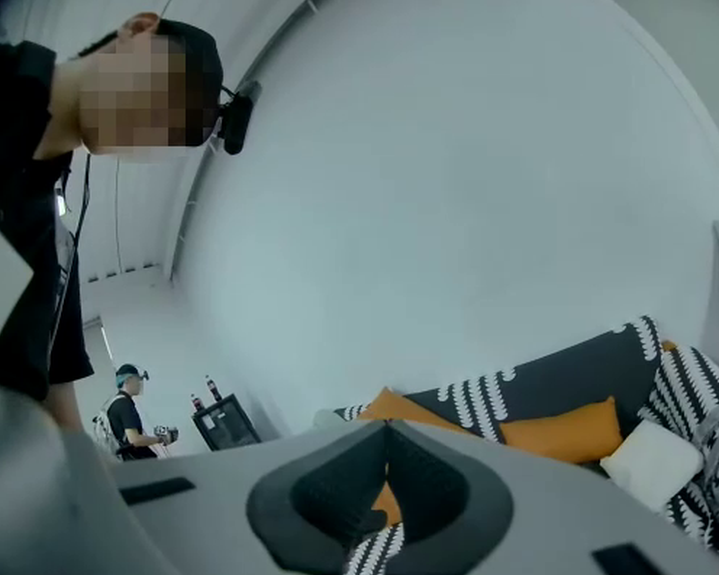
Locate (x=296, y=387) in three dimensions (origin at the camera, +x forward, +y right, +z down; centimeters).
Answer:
(145.1, -46.1, 68.9)

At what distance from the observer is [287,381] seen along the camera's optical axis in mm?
1495

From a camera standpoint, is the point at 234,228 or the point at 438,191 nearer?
the point at 438,191

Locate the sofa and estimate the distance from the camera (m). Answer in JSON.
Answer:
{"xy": [568, 370], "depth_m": 0.475}

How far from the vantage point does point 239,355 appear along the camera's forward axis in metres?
1.881

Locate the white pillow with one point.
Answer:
(651,459)

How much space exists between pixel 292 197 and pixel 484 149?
0.909 meters

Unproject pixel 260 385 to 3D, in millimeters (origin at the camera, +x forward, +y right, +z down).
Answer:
(1804, -909, 848)

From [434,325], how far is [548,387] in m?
0.465

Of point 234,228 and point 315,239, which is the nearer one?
point 315,239

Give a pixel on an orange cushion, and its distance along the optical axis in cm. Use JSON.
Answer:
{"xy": [561, 430], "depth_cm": 40.2}

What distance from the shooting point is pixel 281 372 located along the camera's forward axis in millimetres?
1513

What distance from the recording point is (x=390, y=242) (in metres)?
0.845

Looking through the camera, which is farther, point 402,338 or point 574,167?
point 402,338

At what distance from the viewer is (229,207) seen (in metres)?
1.534

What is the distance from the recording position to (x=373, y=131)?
0.810m

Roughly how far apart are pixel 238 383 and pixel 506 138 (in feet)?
8.999

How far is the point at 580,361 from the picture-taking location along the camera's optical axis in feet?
1.494

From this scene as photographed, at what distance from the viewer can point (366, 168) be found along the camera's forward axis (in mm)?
856

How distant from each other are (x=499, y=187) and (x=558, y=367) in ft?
2.016
